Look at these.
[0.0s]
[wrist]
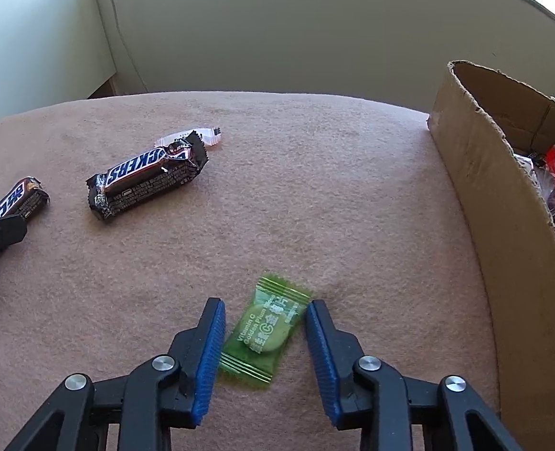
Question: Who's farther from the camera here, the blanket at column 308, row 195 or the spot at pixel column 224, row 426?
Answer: The blanket at column 308, row 195.

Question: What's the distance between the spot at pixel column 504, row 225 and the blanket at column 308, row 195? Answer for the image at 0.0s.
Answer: 10.6 cm.

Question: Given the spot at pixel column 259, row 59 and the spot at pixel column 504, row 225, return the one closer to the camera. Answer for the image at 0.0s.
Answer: The spot at pixel column 504, row 225.

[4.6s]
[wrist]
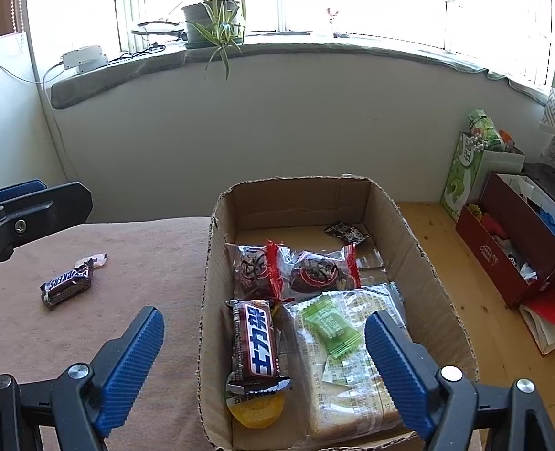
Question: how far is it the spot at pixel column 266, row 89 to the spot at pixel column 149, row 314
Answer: 63.4 cm.

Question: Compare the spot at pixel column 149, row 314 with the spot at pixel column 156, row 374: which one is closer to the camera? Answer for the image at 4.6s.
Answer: The spot at pixel column 149, row 314.

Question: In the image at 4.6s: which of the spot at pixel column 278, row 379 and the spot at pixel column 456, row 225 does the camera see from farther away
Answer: The spot at pixel column 456, row 225.

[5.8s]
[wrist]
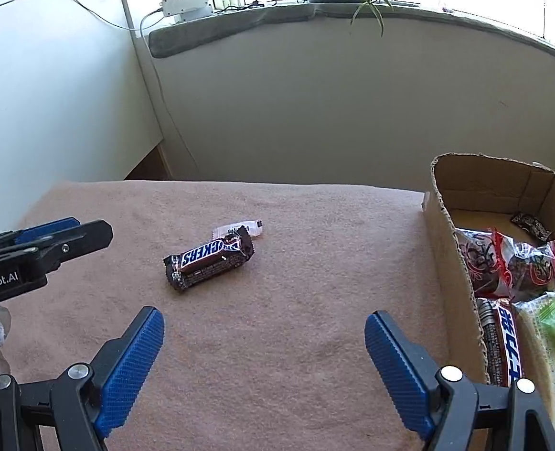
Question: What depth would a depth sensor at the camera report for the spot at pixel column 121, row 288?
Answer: 24.5 cm.

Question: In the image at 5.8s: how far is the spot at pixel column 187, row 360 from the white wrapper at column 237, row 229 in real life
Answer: 13.0 cm.

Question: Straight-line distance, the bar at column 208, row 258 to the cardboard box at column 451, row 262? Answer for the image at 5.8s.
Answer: 18.5 cm.

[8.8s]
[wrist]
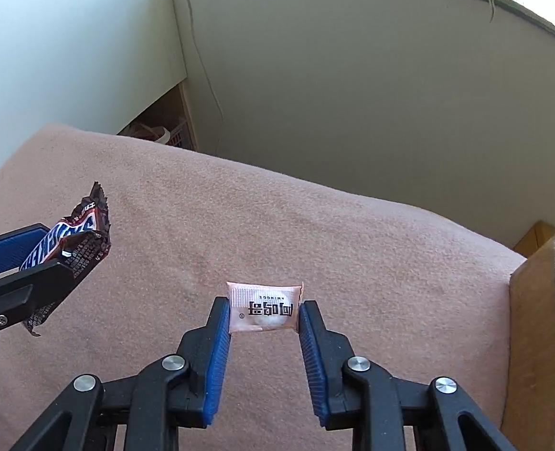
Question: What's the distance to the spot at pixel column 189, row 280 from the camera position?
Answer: 18.8 cm.

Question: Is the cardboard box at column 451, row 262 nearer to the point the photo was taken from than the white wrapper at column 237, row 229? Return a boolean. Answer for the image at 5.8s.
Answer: True

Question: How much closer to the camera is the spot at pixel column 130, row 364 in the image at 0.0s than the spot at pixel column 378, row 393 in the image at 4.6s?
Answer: 4.4 cm.

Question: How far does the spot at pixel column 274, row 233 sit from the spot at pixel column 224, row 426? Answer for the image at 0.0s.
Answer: 9.4 cm.

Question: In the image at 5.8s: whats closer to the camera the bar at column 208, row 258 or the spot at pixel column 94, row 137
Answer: The bar at column 208, row 258.

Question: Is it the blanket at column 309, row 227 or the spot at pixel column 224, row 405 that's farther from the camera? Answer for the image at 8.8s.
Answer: The blanket at column 309, row 227.

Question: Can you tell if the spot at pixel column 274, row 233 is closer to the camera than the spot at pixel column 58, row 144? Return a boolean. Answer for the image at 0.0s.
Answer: True

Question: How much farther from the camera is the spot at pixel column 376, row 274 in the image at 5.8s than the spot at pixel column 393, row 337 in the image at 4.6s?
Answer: 13.7 cm.

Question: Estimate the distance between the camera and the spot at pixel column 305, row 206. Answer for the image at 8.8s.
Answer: 22.4 cm.

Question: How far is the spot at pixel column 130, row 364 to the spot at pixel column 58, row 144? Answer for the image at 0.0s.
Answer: 21.7 cm.

